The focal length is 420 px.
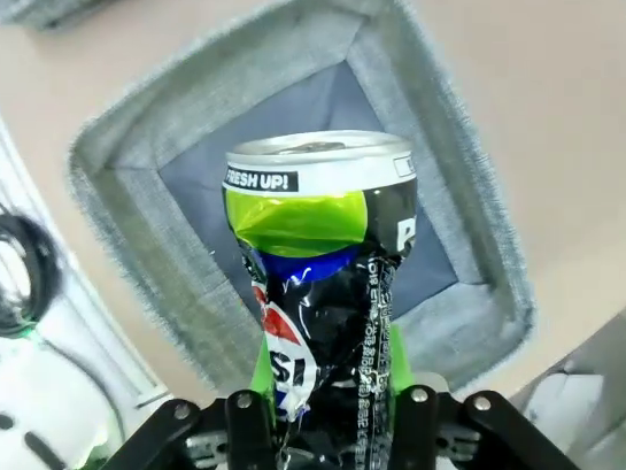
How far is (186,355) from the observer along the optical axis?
0.787 feet

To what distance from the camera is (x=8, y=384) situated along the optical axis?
386mm

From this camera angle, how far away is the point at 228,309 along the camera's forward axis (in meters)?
0.316

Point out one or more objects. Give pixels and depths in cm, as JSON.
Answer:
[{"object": "black can", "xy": [318, 282], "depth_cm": 10.5}]

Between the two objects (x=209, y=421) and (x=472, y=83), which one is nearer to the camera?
(x=209, y=421)

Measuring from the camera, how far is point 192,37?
0.272 m

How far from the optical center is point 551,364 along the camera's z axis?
0.386m

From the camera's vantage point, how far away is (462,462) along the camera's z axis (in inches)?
3.64

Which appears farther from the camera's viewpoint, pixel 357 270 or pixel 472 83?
pixel 472 83

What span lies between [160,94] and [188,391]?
0.816 feet

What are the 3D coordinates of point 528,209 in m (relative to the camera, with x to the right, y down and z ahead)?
(0.192, -0.022, 0.335)

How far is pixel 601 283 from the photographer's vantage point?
36.8cm

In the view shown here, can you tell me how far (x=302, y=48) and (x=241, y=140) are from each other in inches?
3.09

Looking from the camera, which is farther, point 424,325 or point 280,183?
point 424,325

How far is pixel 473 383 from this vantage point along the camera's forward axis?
27.3 centimetres

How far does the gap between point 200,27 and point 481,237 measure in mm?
259

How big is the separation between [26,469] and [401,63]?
48.8 cm

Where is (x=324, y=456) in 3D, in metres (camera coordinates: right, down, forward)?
(0.003, 0.063, 0.106)
